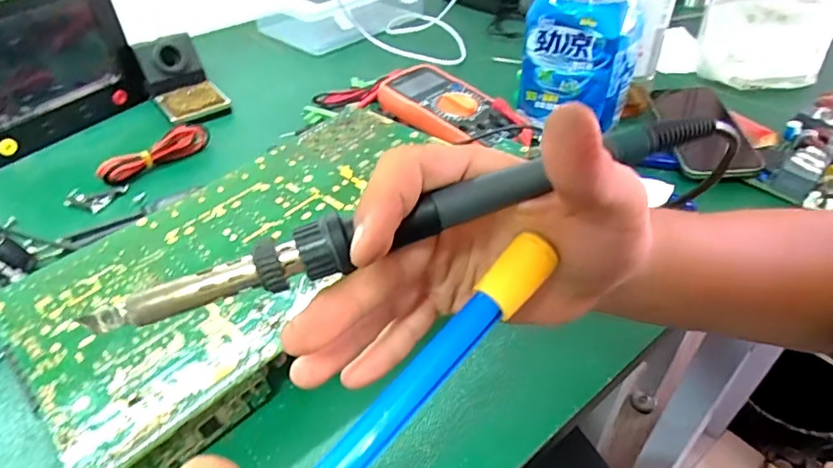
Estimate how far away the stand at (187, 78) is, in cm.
62.6
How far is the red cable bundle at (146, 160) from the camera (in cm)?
54.0
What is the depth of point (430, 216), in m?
0.181
